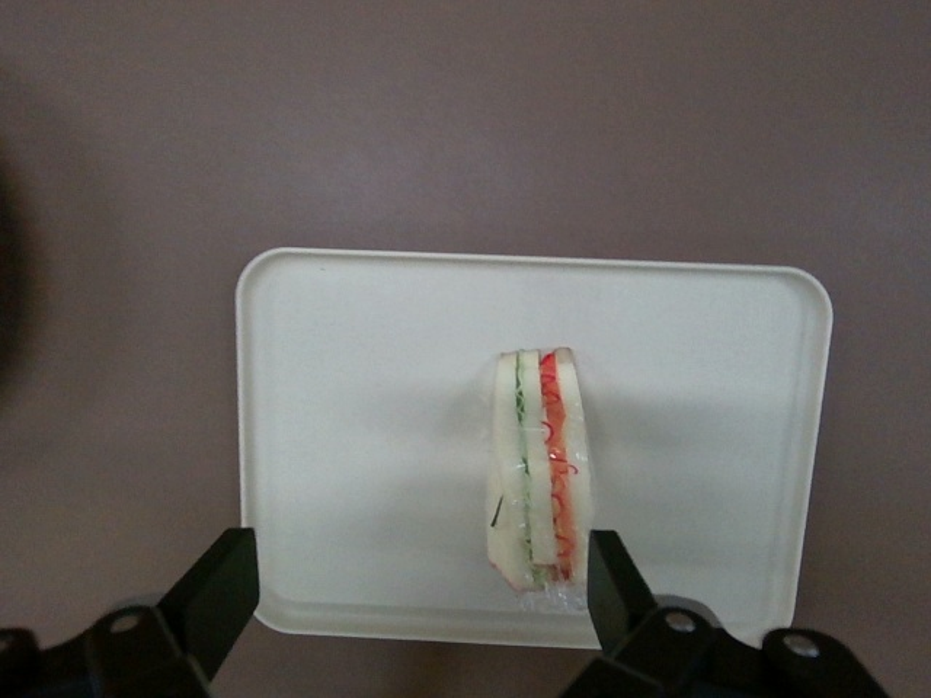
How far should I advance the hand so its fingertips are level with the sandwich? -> 14.6 cm.
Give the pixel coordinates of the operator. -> Operator not found.
